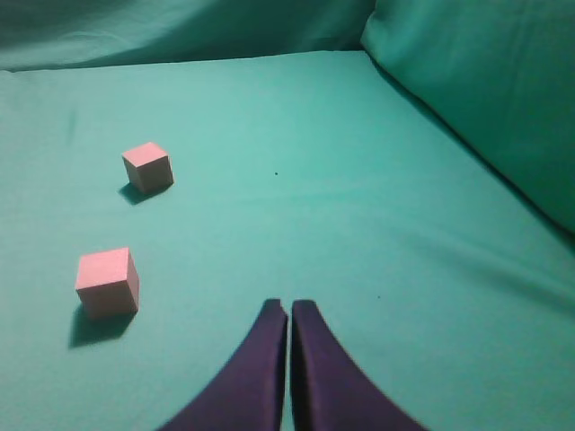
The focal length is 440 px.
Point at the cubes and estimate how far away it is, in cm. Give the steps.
Location: (146, 167)
Edge pixels: (141, 145), (156, 191)
Span in the image = √((156 − 141)² + (191 − 145)²) = 48 px
Physical span ≈ 4.5 cm
Distance = focal length × physical span / span in the image = 440 × 4.5 / 48 = 41.2 cm
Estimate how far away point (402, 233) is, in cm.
33.6
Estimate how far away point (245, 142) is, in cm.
45.9
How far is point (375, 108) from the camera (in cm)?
50.7
